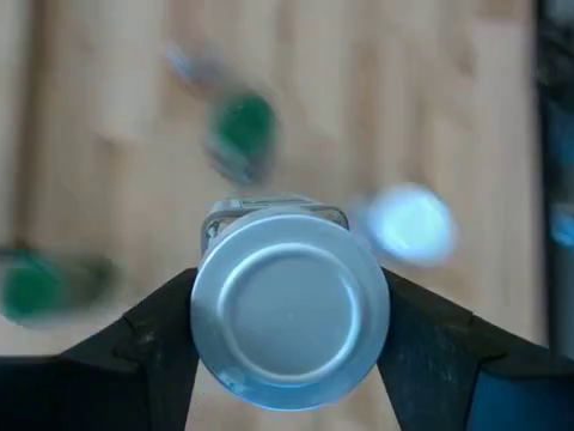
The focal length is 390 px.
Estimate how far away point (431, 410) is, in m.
0.074
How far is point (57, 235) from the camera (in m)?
0.354
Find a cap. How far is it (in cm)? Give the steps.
Position in the image: (288, 310)
Edge pixels: (198, 270), (379, 352)
Span in the image = √((379 - 198)² + (352 - 270)²) = 199 px
True span ≈ 4.4 cm
Depth = focal length · true span / span in the image = 390 · 4.4 / 199 = 8.6 cm
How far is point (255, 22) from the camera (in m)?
0.373
